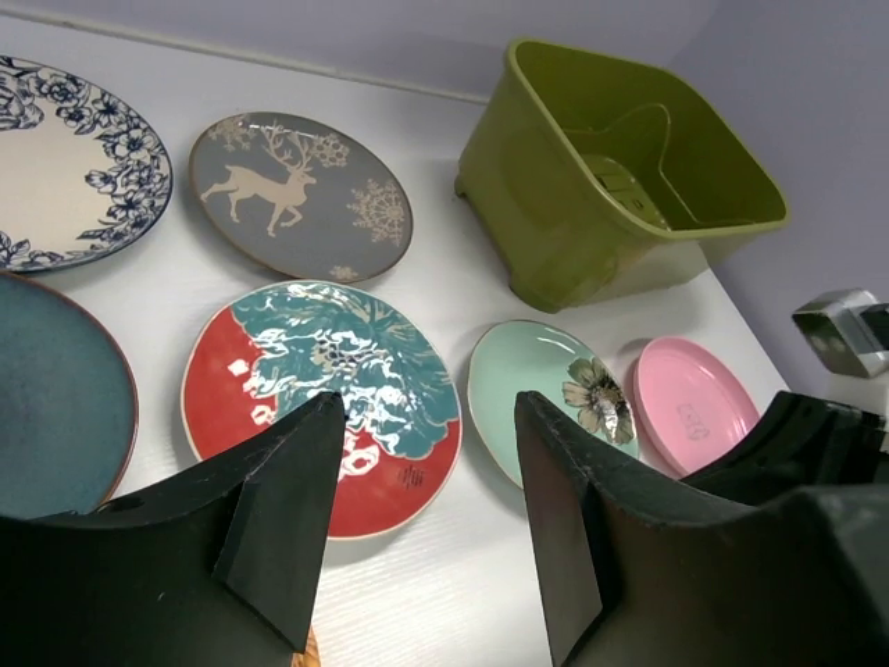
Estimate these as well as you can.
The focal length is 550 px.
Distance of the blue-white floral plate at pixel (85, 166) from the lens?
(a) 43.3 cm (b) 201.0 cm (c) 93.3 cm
(a) 43.3 cm
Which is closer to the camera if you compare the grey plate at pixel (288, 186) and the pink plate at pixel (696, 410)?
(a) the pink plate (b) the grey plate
(b) the grey plate
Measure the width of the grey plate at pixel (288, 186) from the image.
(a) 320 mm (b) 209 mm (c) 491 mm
(b) 209 mm
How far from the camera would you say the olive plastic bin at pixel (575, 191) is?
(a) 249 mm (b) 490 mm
(b) 490 mm
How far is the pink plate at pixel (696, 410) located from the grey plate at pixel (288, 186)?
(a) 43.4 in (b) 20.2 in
(b) 20.2 in
